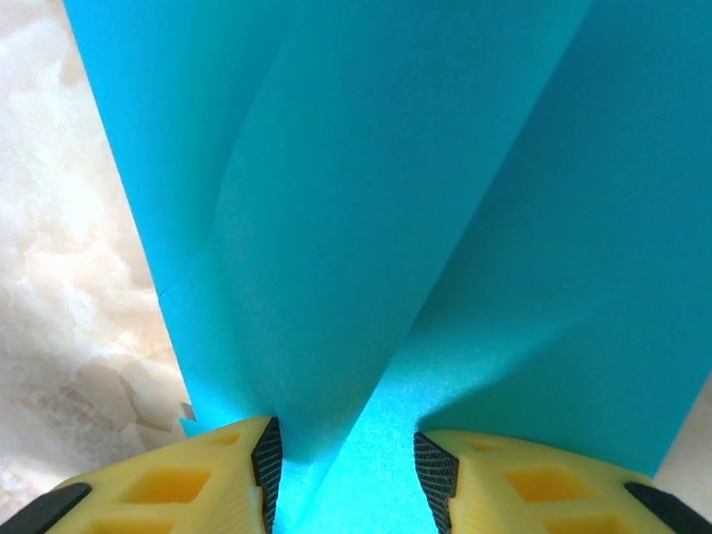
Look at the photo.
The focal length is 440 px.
<question>Distance, please: fingertips to the paper at (367, 223). (in millimetres) Answer in a sentence.</question>
<answer>The gap is 51 mm.</answer>
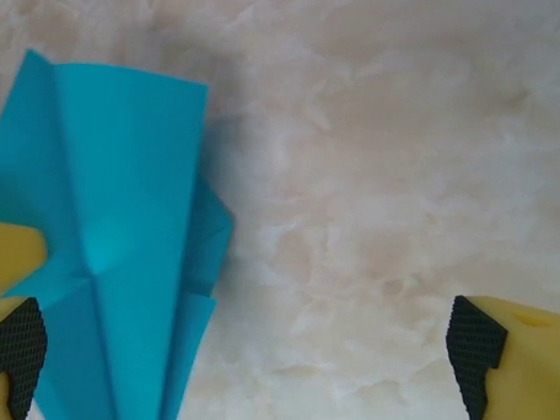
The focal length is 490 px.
<question>Distance, please: fingertips to the plane at (109, 206). (in millimetres) Answer in a sentence.</question>
<answer>The gap is 132 mm.</answer>
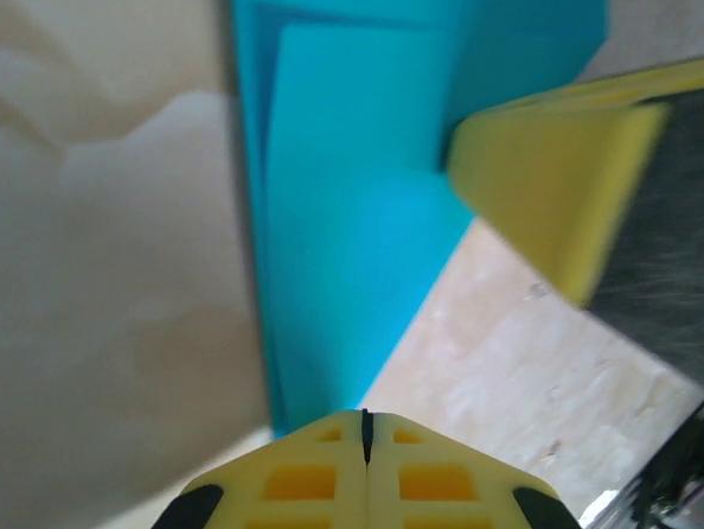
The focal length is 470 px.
<question>Distance, please: fingertips to the paper at (349, 216). (in millimetres) Answer in a sentence.</question>
<answer>The gap is 44 mm.</answer>
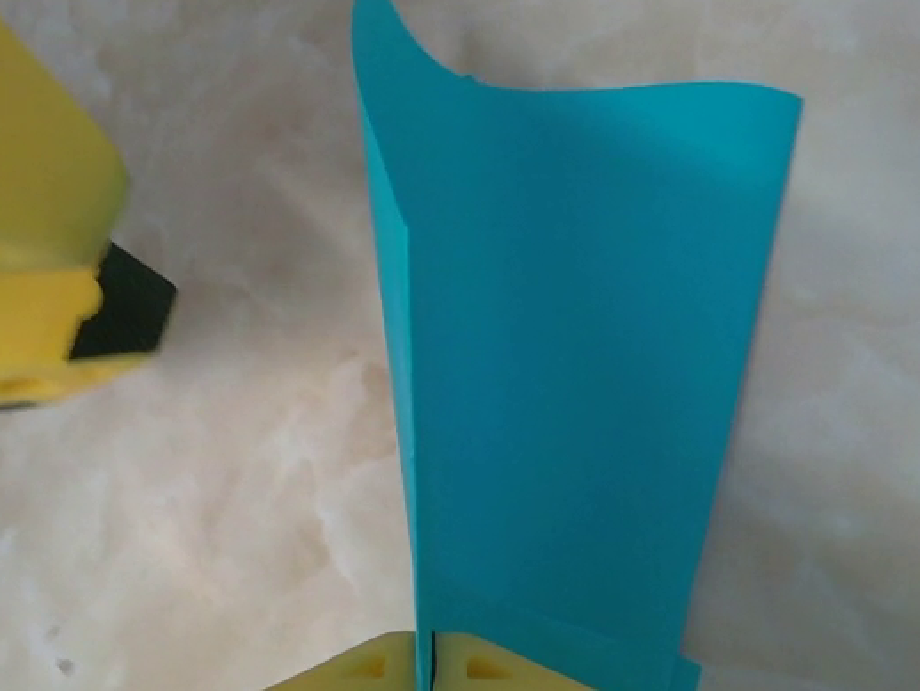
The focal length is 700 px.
<question>Distance, please: fingertips to the paper plane at (567, 365). (in millimetres) Answer in a sentence.</question>
<answer>The gap is 59 mm.</answer>
